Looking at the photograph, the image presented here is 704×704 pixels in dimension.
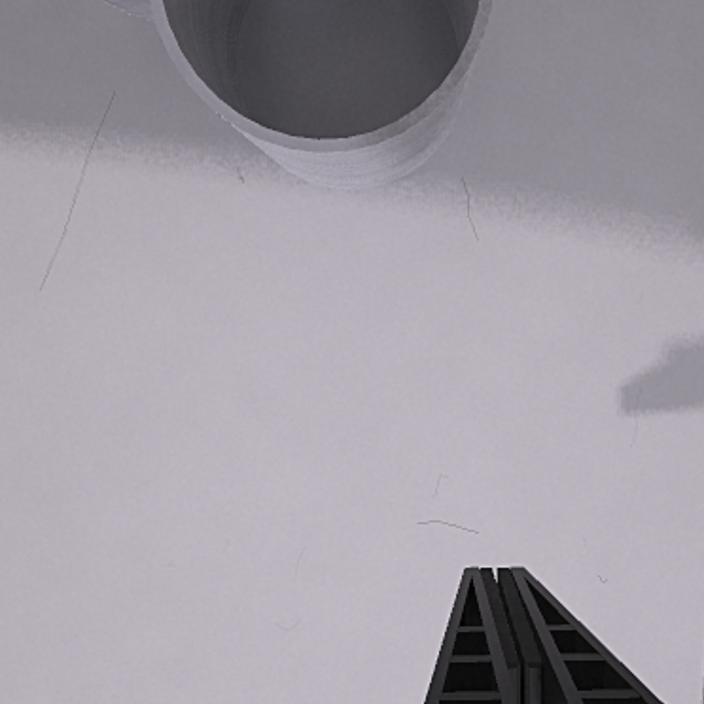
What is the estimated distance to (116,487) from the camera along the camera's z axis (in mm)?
262

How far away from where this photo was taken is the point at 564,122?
0.764 feet

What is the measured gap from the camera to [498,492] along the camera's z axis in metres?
0.250

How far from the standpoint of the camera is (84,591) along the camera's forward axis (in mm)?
268

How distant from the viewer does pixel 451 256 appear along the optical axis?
9.51 inches

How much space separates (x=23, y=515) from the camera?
266mm

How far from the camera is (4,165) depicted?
0.251 meters

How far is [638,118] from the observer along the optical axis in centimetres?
23.0

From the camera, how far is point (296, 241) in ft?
0.806
